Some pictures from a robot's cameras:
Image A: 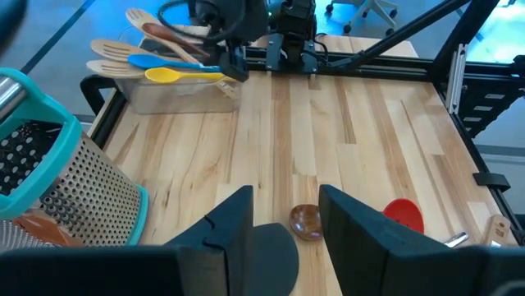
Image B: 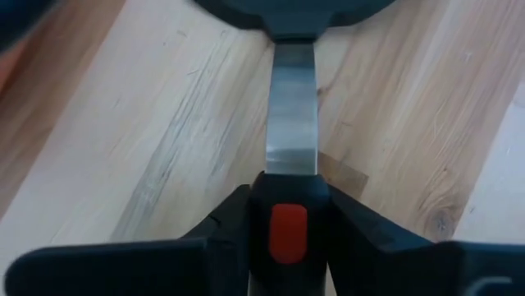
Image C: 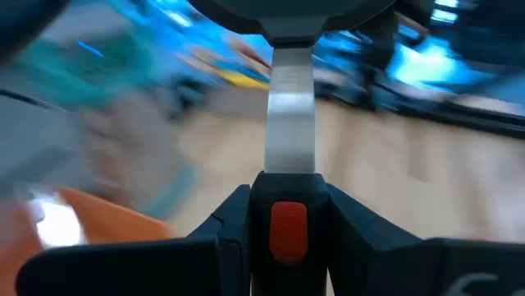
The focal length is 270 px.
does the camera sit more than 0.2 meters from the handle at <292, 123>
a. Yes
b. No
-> b.
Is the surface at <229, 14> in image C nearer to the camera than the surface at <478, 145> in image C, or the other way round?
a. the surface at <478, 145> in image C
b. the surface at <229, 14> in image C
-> b.
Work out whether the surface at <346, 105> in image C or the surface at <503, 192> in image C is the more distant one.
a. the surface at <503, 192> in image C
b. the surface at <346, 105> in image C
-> b.
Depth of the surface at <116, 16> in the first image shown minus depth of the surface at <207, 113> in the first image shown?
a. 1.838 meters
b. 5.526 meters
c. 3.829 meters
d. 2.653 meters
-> a.
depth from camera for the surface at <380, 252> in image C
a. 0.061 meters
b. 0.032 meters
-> a.
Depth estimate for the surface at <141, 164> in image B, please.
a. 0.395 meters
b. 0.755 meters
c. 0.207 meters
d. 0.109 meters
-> d.
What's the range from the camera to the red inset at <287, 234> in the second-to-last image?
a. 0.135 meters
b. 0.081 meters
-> b.
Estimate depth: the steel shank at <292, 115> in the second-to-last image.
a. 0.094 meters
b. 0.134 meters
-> a.
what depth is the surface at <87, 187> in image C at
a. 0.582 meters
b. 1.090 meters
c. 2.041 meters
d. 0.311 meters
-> d.
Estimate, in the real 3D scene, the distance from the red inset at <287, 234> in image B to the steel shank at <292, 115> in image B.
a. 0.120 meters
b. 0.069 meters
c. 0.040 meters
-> c.
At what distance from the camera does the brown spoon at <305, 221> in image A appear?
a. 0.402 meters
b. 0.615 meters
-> a.
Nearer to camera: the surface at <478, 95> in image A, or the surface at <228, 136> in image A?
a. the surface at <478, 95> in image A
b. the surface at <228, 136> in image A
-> b.
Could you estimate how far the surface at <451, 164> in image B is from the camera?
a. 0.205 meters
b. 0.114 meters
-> b.
